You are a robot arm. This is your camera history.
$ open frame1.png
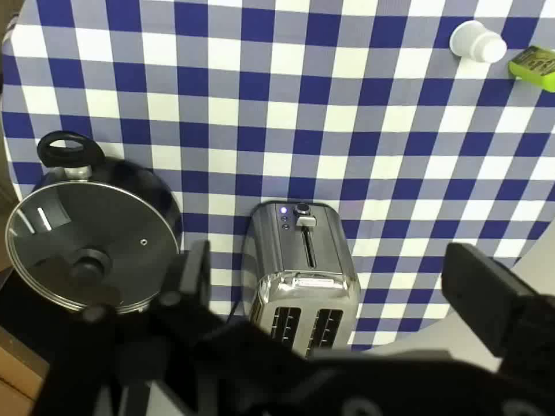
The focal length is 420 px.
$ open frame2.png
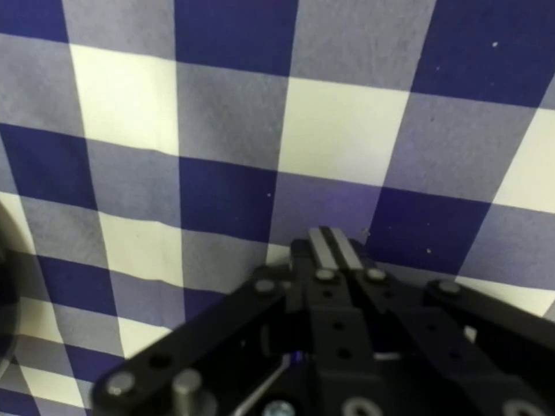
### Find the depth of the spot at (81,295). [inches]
9.6

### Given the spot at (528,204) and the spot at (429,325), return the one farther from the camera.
spot at (528,204)

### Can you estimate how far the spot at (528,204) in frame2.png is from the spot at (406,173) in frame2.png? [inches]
1.9

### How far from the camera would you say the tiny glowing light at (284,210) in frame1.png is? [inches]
26.7

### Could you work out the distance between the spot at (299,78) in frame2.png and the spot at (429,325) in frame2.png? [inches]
3.9

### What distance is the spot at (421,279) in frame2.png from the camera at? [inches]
8.0

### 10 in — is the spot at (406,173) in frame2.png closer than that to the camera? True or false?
true

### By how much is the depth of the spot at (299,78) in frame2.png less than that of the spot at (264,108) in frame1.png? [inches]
18.2

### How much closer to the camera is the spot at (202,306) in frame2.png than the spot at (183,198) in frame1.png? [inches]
18.0

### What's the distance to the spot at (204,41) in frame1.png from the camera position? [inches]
22.3

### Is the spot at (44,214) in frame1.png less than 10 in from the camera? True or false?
false

